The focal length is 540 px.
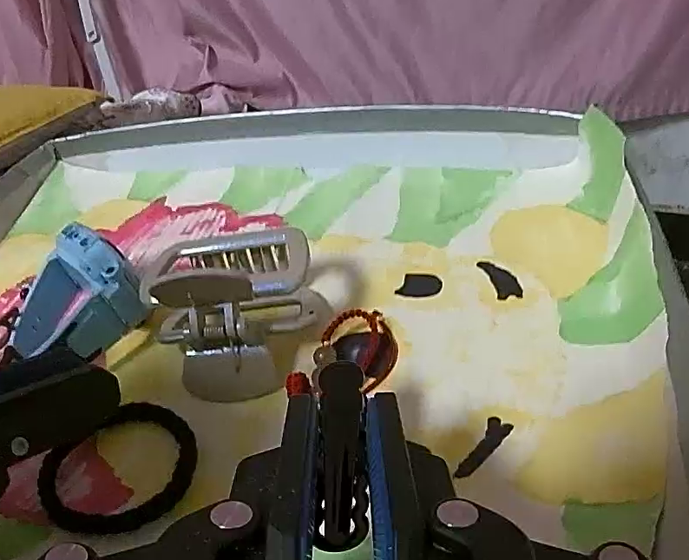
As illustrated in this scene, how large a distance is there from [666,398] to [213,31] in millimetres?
1231

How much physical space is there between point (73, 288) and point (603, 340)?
0.213m

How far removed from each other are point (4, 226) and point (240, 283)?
0.743 feet

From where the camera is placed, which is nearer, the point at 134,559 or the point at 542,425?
the point at 134,559

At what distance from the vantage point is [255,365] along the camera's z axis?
0.171 m

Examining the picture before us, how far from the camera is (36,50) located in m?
1.223

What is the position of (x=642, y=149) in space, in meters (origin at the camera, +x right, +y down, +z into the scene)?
(0.654, -0.283, 1.016)

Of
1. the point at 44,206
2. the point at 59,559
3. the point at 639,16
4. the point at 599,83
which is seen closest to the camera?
the point at 59,559

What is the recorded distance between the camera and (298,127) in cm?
28.4

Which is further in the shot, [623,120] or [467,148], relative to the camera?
[623,120]

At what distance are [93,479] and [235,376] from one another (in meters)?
0.059

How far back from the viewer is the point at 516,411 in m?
0.154

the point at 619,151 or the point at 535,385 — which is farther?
the point at 619,151

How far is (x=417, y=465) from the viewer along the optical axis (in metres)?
0.092

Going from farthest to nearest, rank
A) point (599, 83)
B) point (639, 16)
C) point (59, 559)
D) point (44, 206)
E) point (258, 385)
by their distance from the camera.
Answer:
1. point (599, 83)
2. point (639, 16)
3. point (44, 206)
4. point (258, 385)
5. point (59, 559)

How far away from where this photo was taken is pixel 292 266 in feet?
0.569

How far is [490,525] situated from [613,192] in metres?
0.170

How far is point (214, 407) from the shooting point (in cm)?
17.1

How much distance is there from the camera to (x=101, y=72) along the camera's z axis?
1.214 meters

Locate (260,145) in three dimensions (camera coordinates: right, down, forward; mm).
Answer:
(-47, -76, 292)

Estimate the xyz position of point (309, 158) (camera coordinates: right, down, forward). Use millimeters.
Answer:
(-19, -66, 286)

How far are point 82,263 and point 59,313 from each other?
0.037m

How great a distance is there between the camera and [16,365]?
0.132m
